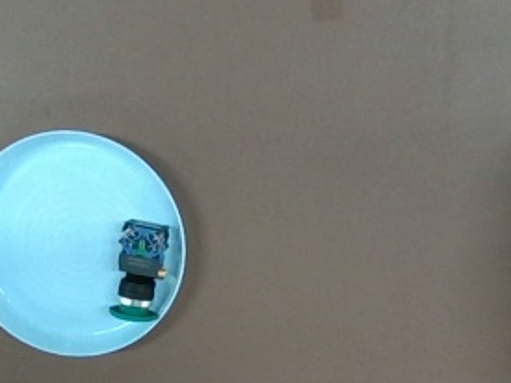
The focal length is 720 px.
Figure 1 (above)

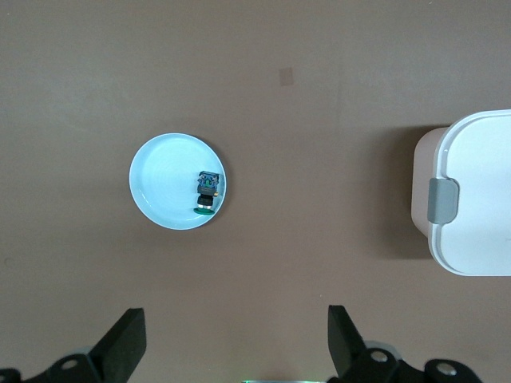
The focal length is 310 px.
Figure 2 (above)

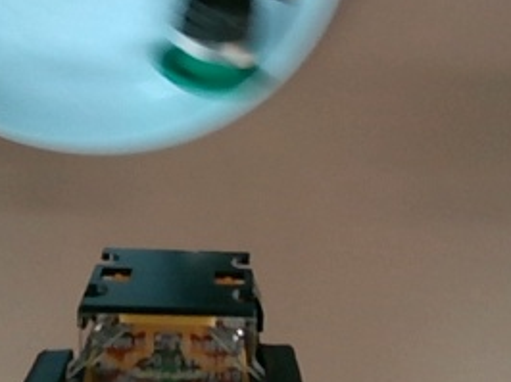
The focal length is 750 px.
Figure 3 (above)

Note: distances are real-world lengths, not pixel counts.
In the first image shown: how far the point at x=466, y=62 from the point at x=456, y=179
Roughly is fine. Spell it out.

Nine centimetres

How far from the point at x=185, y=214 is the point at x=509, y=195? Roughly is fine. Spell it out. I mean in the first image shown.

Twenty-six centimetres

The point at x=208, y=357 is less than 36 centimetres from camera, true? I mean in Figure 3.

Yes

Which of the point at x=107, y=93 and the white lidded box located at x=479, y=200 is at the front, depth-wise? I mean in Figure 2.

The white lidded box located at x=479, y=200

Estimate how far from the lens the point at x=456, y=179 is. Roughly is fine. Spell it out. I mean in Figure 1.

Fifty-eight centimetres

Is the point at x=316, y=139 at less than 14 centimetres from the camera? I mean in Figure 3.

No

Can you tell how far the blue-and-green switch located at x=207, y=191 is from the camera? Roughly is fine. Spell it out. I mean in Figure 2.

Fifty-seven centimetres

